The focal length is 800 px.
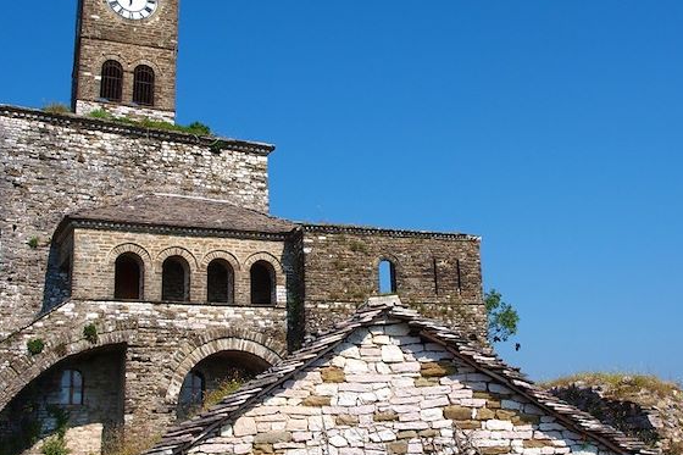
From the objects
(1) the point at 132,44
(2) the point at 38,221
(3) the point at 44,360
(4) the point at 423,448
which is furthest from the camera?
(1) the point at 132,44

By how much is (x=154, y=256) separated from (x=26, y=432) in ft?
20.4

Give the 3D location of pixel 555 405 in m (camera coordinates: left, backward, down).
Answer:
(-2.89, -10.65, 2.41)

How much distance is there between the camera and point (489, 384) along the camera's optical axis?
1077 centimetres

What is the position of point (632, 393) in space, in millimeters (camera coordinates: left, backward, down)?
(-6351, -17145, 3625)

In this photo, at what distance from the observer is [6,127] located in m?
26.8

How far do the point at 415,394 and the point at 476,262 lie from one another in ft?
58.5

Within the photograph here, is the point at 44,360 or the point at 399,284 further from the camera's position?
the point at 399,284

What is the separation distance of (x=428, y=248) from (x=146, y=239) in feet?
31.0

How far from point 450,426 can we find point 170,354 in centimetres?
1493

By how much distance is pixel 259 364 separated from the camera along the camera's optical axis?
993 inches

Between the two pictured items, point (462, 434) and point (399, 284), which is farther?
point (399, 284)

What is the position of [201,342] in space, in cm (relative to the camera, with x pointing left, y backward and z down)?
(420, -2435, 346)

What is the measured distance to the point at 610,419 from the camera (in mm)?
16985

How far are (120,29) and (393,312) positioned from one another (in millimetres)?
23949

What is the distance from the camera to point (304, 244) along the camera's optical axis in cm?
2608

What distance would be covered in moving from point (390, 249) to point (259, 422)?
17392 mm

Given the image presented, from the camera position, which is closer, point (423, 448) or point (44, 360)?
point (423, 448)

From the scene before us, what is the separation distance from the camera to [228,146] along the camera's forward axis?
30388 mm

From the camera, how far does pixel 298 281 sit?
26.2 meters

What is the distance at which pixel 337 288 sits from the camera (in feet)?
85.2

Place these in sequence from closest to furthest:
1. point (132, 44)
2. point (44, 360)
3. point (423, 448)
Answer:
point (423, 448) → point (44, 360) → point (132, 44)

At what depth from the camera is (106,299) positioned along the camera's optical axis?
926 inches
